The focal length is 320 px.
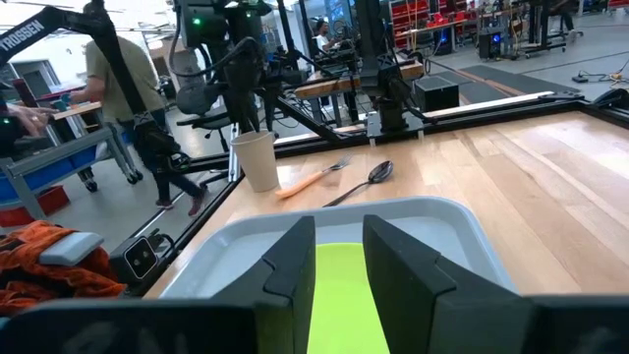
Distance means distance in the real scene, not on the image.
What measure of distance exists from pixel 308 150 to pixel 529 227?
0.52m

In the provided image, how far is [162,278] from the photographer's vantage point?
43.1 centimetres

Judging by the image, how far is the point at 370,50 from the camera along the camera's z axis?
0.67 m

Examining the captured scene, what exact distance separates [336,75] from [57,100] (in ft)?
10.48

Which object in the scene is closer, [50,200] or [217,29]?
[217,29]

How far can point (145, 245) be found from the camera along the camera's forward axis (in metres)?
0.43

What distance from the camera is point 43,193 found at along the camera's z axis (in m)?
3.25

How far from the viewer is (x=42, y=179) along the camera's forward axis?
117.39 inches

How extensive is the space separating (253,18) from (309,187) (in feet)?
1.01

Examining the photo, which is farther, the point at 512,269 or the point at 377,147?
the point at 377,147

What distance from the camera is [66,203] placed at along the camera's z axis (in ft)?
11.71

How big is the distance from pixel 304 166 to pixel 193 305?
68.4cm

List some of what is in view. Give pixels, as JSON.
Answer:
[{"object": "person", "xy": [109, 79]}]

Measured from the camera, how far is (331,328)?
11.10 inches

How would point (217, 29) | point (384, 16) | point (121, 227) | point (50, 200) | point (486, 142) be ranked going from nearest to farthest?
1. point (217, 29)
2. point (486, 142)
3. point (384, 16)
4. point (121, 227)
5. point (50, 200)

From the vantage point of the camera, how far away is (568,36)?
4904mm

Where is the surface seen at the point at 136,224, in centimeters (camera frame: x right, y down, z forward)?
(-152.9, 40.8, 274.4)

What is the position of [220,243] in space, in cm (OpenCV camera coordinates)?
(-13.2, 9.4, 45.5)
